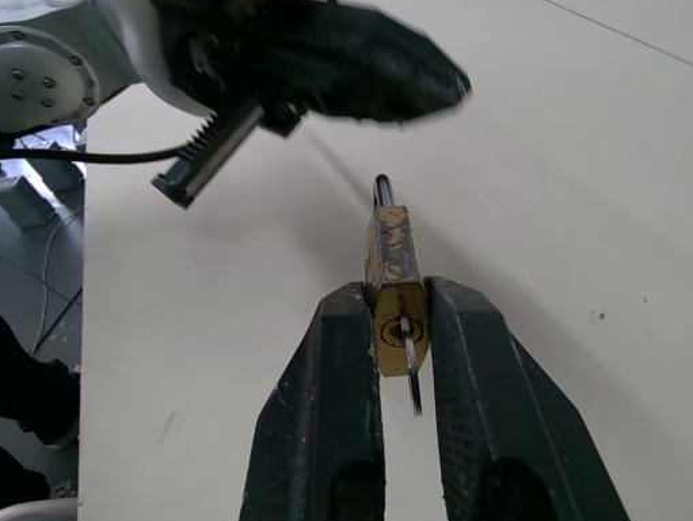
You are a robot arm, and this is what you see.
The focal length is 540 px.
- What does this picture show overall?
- A dark two-fingered gripper holds an item above a pale tabletop while part of another robot arm reaches in from the upper left.
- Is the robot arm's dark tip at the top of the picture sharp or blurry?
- Blurry
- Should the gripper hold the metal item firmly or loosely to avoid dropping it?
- Firmly
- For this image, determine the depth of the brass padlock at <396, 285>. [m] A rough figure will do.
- 0.09 meters
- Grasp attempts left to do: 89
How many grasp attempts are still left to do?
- 89 grasp attempts
